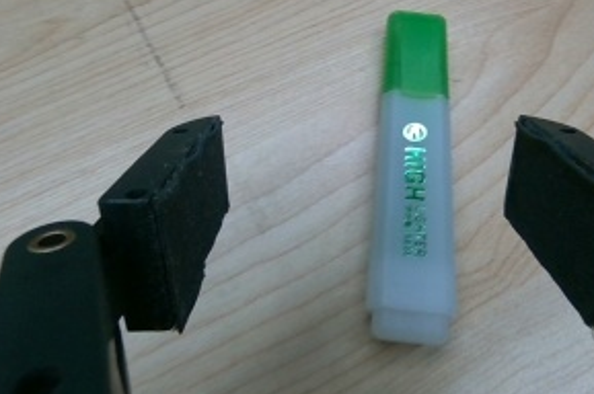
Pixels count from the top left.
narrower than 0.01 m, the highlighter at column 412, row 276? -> No.
